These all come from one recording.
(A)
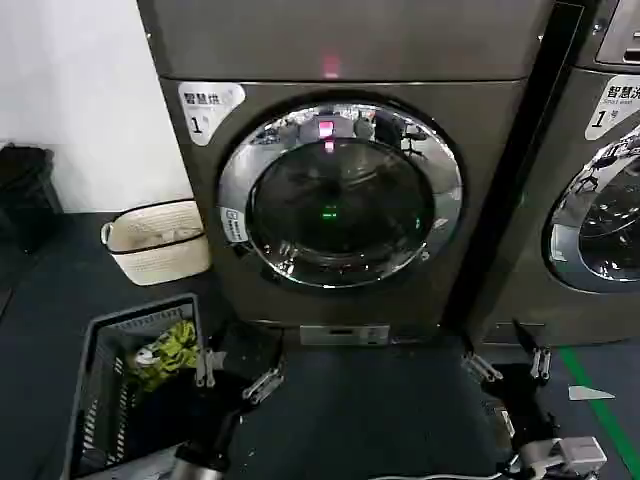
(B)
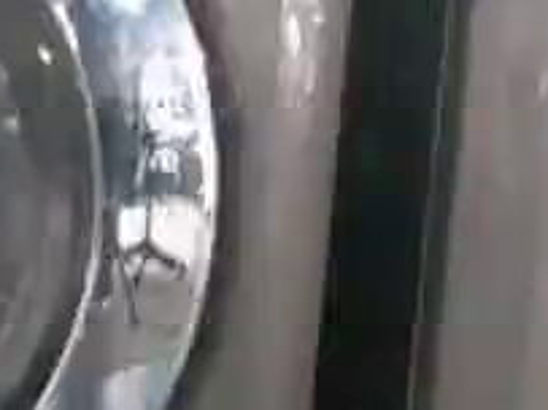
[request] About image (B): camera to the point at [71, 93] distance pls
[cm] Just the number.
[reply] 51.0
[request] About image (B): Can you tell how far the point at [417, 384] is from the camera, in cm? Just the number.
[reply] 59.5
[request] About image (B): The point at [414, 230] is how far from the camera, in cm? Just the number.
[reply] 61.6
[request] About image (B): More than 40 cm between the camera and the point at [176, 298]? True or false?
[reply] True
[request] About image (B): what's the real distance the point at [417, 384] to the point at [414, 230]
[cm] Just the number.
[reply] 10.3
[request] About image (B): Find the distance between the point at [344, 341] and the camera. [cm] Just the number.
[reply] 63.5
